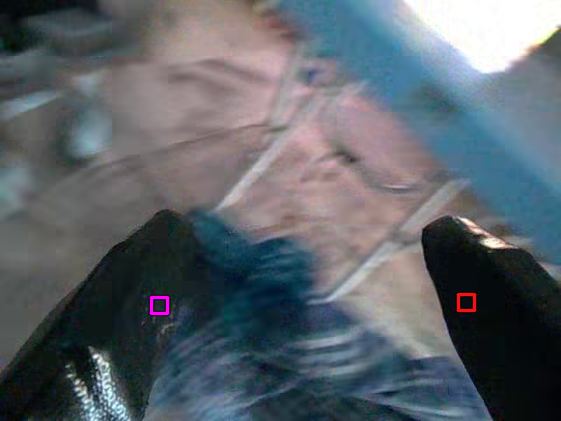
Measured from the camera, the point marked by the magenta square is 3 inches away.
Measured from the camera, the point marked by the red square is 3 inches away.
